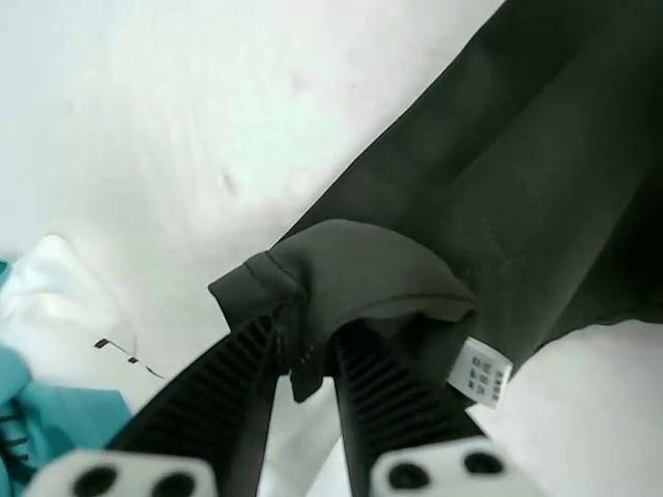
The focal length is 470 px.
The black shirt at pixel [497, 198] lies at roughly 14.5 centimetres from the camera.
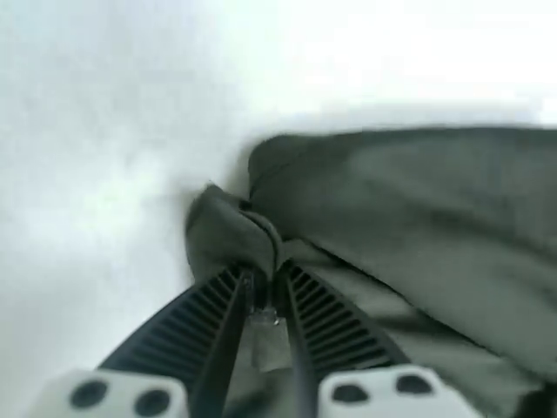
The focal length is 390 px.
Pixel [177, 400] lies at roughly 7.0 centimetres from the camera.
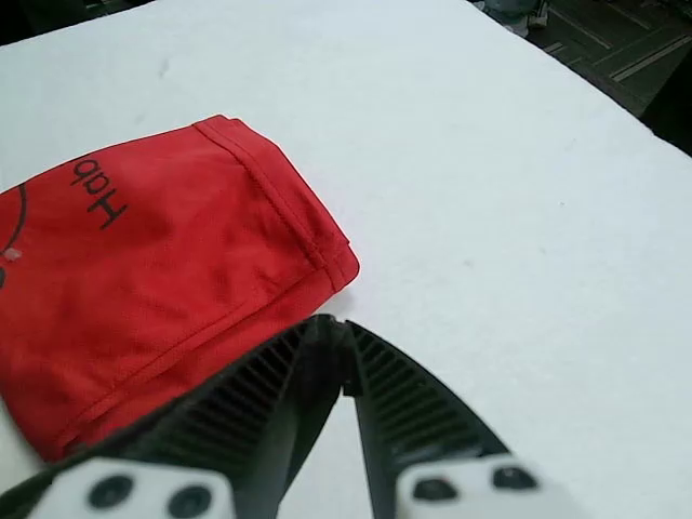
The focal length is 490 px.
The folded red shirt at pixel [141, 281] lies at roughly 22.4 centimetres from the camera.
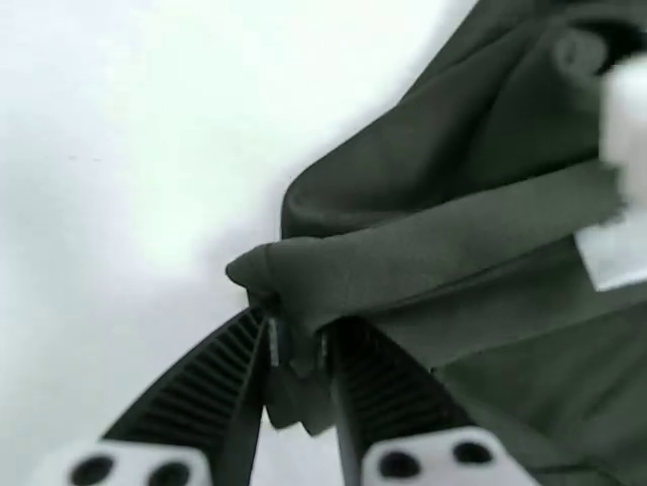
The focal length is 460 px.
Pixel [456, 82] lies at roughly 12.3 centimetres from the camera.
